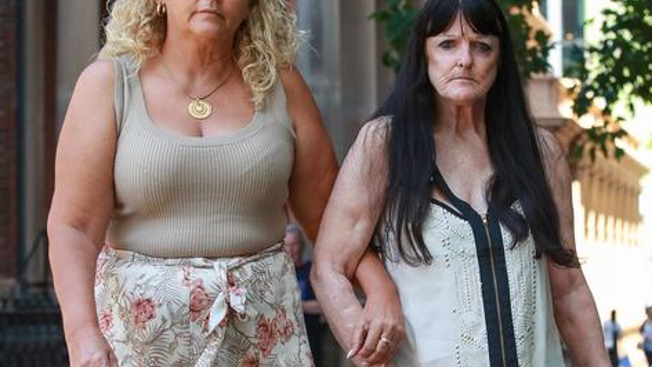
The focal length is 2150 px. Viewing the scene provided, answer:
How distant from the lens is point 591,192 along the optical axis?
7446 centimetres

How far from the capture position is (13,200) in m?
27.8

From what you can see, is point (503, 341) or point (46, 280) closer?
point (503, 341)

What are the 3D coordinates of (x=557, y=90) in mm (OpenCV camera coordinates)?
(6061, -2442, 56117)

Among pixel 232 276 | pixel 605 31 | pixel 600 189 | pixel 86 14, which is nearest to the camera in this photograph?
pixel 232 276

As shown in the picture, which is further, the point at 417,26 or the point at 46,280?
the point at 46,280

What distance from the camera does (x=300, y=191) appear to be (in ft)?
17.9

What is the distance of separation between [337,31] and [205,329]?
24.7 m

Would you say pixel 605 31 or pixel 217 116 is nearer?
pixel 217 116

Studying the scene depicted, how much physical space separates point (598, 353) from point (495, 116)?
2.20 ft

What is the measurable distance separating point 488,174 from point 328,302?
52 centimetres

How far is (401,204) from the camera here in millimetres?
5268

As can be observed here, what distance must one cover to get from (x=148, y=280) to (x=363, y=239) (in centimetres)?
56

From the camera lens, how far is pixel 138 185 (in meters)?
5.15

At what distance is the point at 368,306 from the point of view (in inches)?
204

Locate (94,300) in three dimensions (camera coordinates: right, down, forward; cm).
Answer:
(-55, 28, 512)

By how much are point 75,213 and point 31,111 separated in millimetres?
23047

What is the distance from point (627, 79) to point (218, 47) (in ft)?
57.3

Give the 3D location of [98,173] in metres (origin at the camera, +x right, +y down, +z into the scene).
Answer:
(-0.55, -0.03, 5.18)

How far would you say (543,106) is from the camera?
55.3m

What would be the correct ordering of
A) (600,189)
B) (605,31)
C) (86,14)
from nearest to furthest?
(605,31)
(86,14)
(600,189)

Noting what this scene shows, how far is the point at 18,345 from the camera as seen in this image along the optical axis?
17.6 m

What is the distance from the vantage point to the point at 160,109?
207 inches
